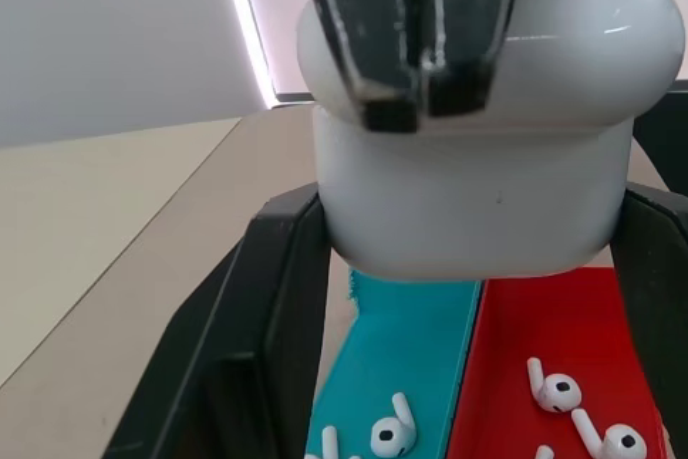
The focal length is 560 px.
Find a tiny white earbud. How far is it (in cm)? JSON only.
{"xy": [395, 431], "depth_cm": 22.1}
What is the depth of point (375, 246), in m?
0.091
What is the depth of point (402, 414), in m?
0.233
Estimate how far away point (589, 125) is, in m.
0.077
